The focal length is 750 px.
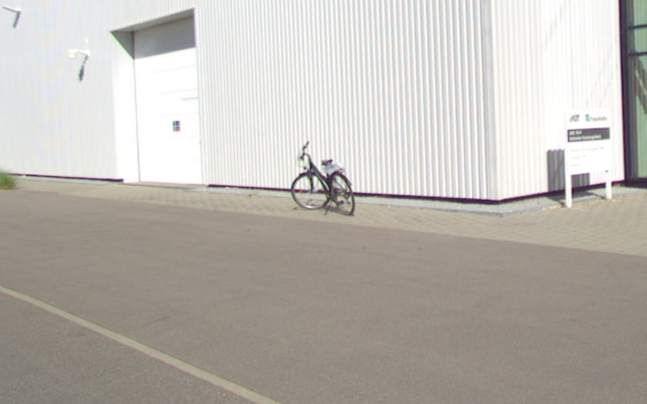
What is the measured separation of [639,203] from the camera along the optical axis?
11.8 m

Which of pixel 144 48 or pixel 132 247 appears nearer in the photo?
pixel 132 247

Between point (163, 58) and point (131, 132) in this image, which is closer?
point (163, 58)

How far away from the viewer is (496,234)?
9.58m

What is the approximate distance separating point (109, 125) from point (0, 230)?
9303 mm

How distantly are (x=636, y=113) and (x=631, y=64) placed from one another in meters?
0.93

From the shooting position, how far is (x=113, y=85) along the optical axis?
74.7ft

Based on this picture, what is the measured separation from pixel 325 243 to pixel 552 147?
4.73 m

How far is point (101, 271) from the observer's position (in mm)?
9236

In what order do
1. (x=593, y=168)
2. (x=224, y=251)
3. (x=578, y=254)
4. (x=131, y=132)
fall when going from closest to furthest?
1. (x=578, y=254)
2. (x=224, y=251)
3. (x=593, y=168)
4. (x=131, y=132)

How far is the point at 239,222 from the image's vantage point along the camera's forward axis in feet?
41.5

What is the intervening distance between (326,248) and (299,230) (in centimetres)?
182

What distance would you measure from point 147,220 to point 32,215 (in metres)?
3.73

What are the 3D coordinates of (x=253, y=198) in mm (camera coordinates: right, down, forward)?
(-1439, -88, 16189)

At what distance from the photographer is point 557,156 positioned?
40.9 feet

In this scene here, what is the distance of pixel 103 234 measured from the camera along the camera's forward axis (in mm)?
12559

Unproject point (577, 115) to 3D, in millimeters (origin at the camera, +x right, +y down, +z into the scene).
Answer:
(3987, -1310, 11432)

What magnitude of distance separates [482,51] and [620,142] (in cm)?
400

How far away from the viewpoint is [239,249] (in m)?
9.99

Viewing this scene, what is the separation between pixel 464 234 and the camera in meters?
9.71

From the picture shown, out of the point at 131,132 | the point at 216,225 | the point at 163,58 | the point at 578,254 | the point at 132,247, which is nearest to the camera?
the point at 578,254

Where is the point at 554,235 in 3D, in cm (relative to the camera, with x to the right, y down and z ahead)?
(283, 41, 904)

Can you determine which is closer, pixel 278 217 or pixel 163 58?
pixel 278 217
